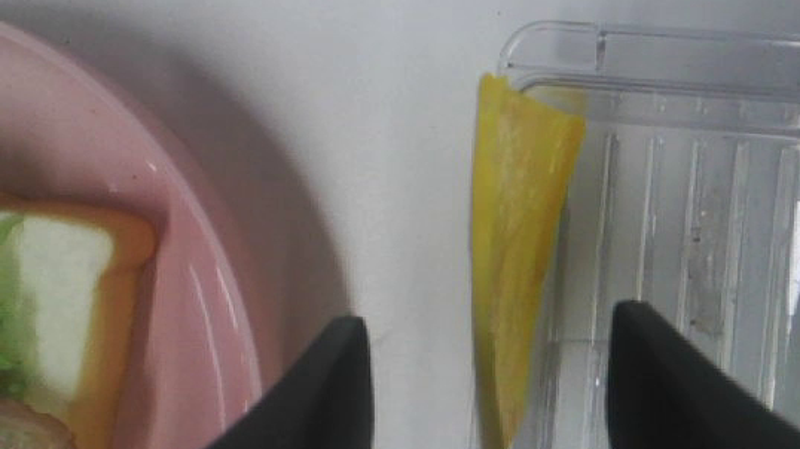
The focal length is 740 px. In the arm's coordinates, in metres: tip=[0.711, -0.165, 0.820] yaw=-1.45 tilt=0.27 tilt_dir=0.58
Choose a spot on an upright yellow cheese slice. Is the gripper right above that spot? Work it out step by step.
Upright yellow cheese slice: at (521, 213)
Spot straight below the gripper: (483, 339)
Offset right in the picture ≈ 0.005 m
Offset up in the picture ≈ 0.019 m
Picture right, in the arm's axes = (cos(yaw), sin(yaw)) = (cos(-1.45), sin(-1.45)) = (0.121, -0.993)
Picture up, in the arm's axes = (-sin(yaw), cos(yaw)) = (0.993, 0.121)
Move = offset right · picture right + offset up · picture up = 0.005 · (0.121, -0.993) + 0.019 · (0.993, 0.121) = (0.019, -0.003) m
Goal = tip + move = (0.711, -0.165) + (0.019, -0.003) = (0.730, -0.168) m
Distance to move = √(0.019² + (-0.003)²) = 0.019 m
Lined up (within 0.02 m)? 0.019 < 0.02, so yes
